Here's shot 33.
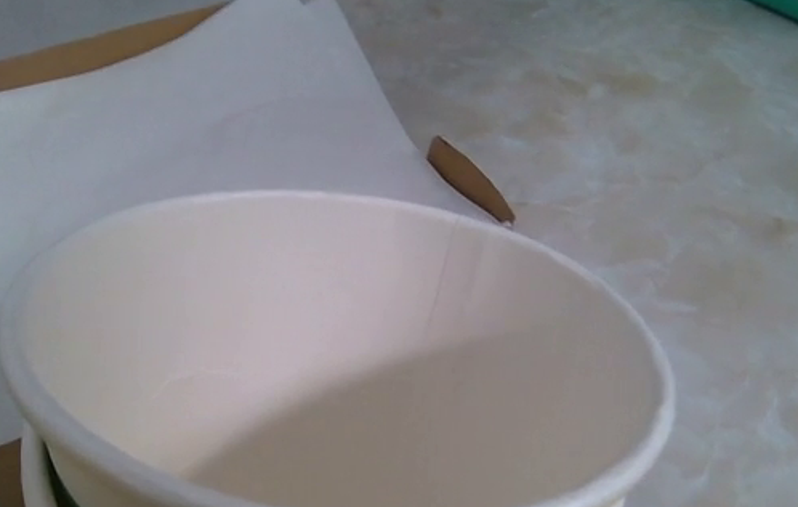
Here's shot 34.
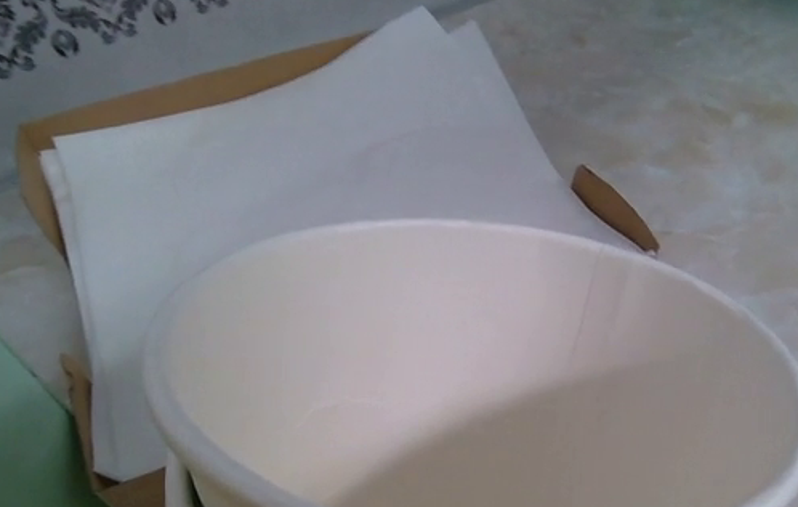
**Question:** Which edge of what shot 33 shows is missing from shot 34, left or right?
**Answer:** right

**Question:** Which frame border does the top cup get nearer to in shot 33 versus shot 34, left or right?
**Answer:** left

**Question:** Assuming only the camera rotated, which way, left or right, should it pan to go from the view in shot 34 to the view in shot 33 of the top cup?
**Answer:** right

